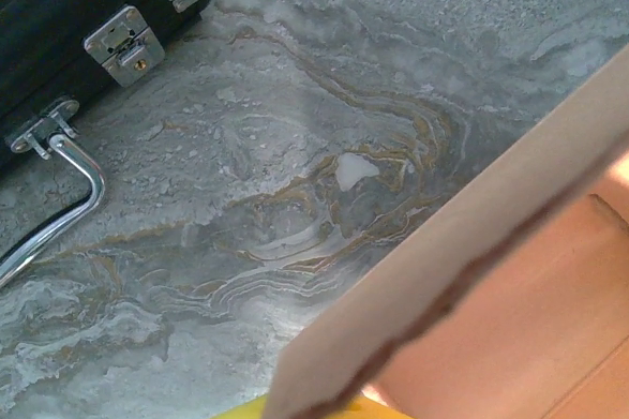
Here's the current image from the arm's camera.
Of the box at x=492, y=328 and the bent metal handle, the object with the larger distance to the gripper's fingertips is the bent metal handle.
Since the metal latch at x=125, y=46 won't move, the bent metal handle must go to the right in the image to meet it.
In this shot, the vertical image direction of the box at x=492, y=328 with respect to the metal latch is down.
